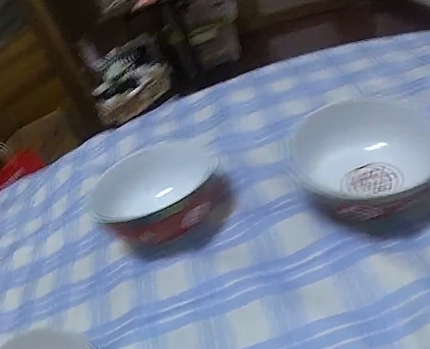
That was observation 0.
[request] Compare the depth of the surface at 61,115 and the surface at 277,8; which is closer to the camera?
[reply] The surface at 61,115
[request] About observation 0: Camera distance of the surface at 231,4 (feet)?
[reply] Around 5.0 ft
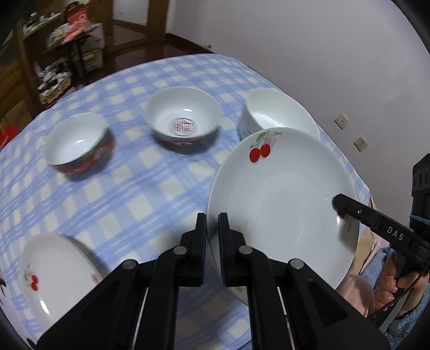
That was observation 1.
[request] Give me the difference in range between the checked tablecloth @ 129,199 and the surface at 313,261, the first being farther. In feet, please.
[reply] Around 0.2 ft
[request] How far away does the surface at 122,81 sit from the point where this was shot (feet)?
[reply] Around 1.0 ft
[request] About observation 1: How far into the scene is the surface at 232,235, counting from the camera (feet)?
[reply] Around 0.3 ft
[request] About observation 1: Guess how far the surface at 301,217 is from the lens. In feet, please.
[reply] Around 0.5 ft
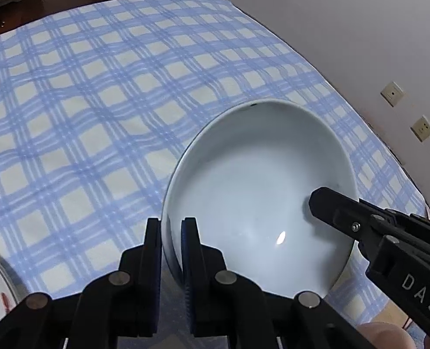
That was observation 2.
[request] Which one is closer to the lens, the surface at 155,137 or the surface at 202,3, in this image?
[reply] The surface at 155,137
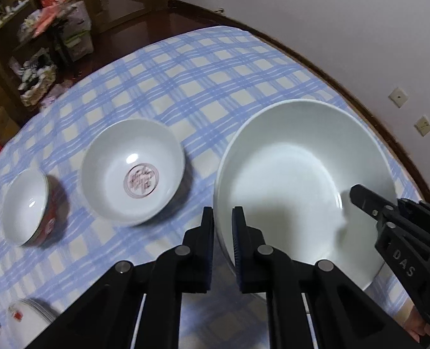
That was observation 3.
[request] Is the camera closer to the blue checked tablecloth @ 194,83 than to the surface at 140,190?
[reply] No
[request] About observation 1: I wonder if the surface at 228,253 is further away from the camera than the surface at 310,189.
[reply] No
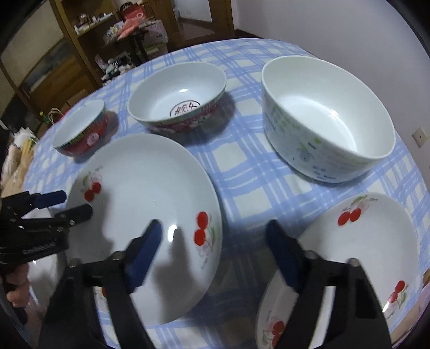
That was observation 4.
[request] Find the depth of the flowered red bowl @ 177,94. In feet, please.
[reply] Around 0.7 ft
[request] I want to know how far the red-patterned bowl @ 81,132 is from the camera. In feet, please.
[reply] Around 0.5 ft
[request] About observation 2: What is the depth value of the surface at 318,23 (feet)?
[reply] Around 3.3 ft
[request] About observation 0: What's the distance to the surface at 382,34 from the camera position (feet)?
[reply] Around 5.3 ft
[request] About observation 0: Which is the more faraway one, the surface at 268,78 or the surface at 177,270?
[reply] The surface at 268,78
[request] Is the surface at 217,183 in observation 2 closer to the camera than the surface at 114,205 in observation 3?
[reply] Yes
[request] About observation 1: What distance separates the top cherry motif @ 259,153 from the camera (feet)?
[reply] Around 0.5 ft
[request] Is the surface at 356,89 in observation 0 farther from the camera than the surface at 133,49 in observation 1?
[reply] No
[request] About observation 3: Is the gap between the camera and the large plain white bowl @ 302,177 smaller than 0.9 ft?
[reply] Yes
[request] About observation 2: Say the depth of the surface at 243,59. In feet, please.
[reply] Around 1.3 ft
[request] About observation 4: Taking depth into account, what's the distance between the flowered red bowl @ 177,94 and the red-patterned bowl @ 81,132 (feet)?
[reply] Around 0.5 ft
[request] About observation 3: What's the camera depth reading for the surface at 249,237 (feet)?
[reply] Around 0.3 ft
